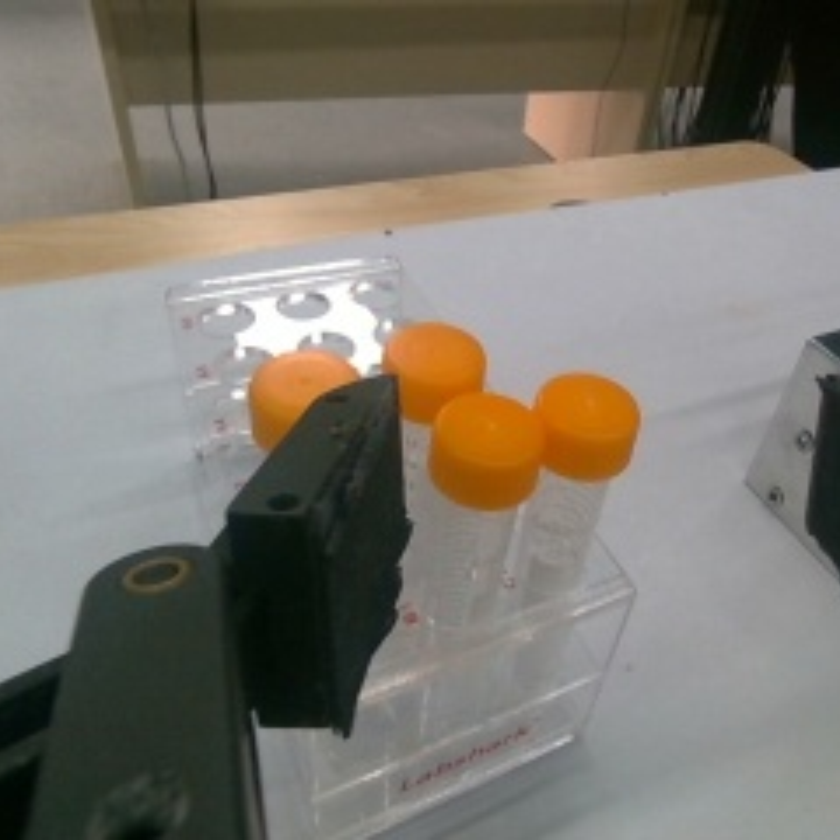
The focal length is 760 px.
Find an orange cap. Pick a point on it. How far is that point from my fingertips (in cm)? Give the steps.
Where the fingertips would meet: at (601, 463), depth ~ 11.2 cm
Orange cap: at (488, 428), depth ~ 13.6 cm
Forward = object depth - fingertip depth = 13.6 - 11.2 = 2.4 cm
Right of the fingertips ~ -1.8 cm
Down from the fingertips ~ -0.5 cm
Total distance = sqrt(forward**2 + right**2 + down**2) = sqrt(2.4**2 + (-1.8)**2 + (-0.5)**2) = 3.0 cm
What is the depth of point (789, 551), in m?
0.286
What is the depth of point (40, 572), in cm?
23.8
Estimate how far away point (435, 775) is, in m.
0.192
